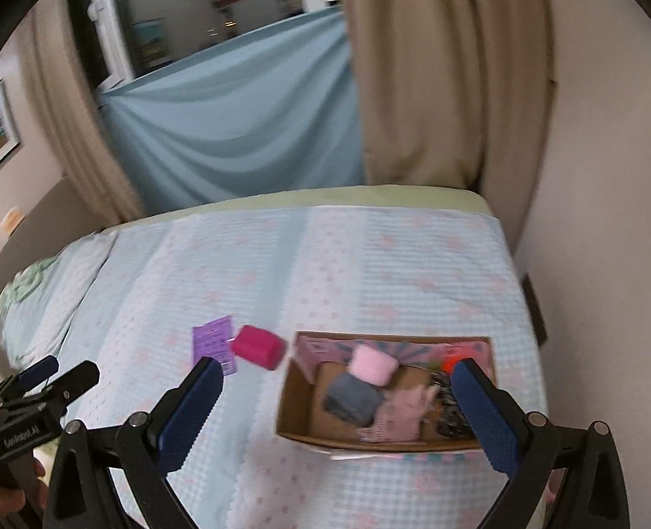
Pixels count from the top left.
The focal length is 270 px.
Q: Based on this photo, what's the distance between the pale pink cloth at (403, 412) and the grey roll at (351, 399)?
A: 3.1 inches or so.
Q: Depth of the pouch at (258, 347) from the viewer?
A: 19.0 inches, roughly.
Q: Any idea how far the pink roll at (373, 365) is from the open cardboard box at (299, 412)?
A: approx 5.6 inches
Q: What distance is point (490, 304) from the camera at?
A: Looks like 18.7 inches.
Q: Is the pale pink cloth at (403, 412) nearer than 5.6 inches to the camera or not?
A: No
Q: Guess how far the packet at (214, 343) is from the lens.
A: 21.6 inches.
